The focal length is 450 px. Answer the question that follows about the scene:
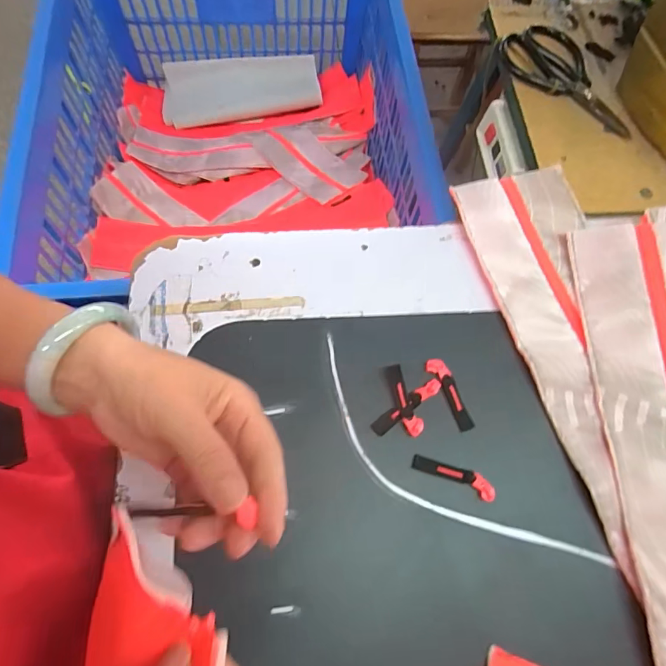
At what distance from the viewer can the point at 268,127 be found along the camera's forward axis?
1.05 metres

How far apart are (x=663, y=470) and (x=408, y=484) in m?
0.20

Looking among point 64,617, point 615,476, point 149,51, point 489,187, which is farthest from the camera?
point 149,51

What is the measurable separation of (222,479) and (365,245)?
27.9cm

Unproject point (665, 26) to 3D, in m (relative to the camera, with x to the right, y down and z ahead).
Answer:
(0.352, -0.324, 0.476)

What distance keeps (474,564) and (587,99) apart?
0.51 m

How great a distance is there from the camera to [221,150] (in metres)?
1.03

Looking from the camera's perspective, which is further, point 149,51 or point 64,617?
point 149,51

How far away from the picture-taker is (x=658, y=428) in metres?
0.37

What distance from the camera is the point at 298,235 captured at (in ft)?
1.40

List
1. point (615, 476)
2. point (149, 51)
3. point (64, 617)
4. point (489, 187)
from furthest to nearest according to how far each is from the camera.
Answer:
1. point (149, 51)
2. point (489, 187)
3. point (615, 476)
4. point (64, 617)

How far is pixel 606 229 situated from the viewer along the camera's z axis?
428 mm

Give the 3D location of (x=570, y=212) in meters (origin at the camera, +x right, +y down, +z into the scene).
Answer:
(0.242, -0.123, 0.458)

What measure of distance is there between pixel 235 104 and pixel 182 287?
84.6 centimetres

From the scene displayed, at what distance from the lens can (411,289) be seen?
41.6 centimetres

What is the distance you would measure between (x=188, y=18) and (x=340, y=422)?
102.4cm

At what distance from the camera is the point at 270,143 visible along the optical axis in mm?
1026

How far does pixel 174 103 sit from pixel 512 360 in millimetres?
1010

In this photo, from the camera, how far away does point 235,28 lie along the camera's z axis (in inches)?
39.56

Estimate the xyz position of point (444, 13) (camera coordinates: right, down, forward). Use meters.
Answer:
(0.249, -0.711, 0.999)

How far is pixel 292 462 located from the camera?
0.35 meters

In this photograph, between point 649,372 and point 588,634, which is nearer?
point 588,634

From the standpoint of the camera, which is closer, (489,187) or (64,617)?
(64,617)
